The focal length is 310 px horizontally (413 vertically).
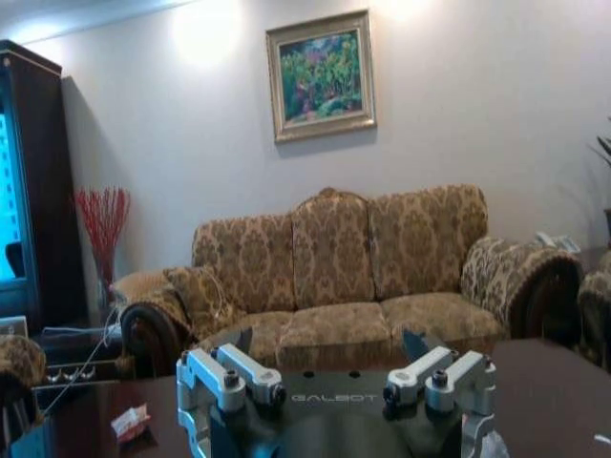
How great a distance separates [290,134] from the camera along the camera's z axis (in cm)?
240.1

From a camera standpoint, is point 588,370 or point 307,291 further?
point 307,291

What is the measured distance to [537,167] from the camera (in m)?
2.163

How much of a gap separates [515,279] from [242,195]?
185.3 centimetres

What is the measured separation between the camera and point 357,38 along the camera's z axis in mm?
2299

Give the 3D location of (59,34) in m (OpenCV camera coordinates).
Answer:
(-2.134, -1.296, 2.650)

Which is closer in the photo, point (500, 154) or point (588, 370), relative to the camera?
point (588, 370)

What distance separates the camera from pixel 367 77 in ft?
7.548

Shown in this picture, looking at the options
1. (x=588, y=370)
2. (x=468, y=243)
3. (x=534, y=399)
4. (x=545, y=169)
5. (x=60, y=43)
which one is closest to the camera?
(x=534, y=399)

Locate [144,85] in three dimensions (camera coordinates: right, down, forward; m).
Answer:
(-1.352, -0.933, 2.552)

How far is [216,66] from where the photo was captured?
8.086 ft

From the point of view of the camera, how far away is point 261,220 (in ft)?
7.277

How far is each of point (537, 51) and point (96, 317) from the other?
11.139ft

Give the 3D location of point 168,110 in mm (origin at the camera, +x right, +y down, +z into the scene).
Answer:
(-1142, -771, 2531)

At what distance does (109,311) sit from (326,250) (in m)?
1.618

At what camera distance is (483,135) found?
86.90 inches

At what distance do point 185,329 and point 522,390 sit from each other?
151.2cm

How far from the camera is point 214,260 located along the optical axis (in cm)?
217.9

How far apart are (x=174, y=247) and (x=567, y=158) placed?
297.3 cm

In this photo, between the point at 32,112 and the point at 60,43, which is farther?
the point at 60,43

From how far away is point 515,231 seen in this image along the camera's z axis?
2185 millimetres

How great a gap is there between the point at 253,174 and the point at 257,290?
0.739 metres

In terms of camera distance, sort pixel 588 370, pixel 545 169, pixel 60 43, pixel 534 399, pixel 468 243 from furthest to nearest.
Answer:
1. pixel 60 43
2. pixel 545 169
3. pixel 468 243
4. pixel 588 370
5. pixel 534 399
